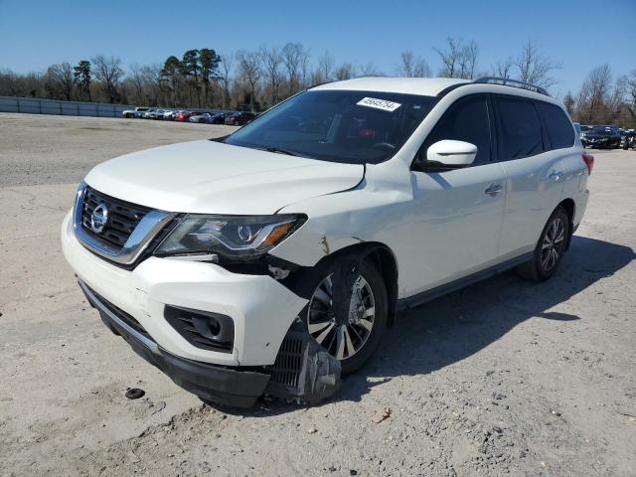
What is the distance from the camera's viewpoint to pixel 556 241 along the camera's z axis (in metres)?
5.67

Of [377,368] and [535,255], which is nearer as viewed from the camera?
[377,368]

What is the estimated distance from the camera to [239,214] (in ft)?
8.90

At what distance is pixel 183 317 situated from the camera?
2676 mm

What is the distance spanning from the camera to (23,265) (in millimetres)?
5105

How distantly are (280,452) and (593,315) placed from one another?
11.3 ft

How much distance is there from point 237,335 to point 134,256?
661 millimetres

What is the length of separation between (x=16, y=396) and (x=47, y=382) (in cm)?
19

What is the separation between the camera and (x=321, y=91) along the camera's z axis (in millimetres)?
4609

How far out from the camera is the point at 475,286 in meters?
5.44

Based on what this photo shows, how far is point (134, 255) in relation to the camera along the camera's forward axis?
274 cm

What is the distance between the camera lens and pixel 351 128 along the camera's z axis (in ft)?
13.0

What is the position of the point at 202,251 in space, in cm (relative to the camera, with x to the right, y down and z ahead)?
(-57, 7, 267)

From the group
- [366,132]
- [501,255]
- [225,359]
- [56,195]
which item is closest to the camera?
[225,359]

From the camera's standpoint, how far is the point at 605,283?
5.80 meters

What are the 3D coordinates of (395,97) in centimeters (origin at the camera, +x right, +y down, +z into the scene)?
(58, -106, 406)

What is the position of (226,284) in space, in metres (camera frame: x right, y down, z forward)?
(-0.44, 0.22, 2.61)

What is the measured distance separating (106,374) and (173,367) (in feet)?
2.74

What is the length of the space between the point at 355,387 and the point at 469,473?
0.90 m

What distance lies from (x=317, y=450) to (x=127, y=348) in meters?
1.63

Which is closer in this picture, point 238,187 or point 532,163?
point 238,187

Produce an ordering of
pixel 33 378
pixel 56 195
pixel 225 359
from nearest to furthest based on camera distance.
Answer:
1. pixel 225 359
2. pixel 33 378
3. pixel 56 195

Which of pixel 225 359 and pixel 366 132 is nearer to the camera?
pixel 225 359
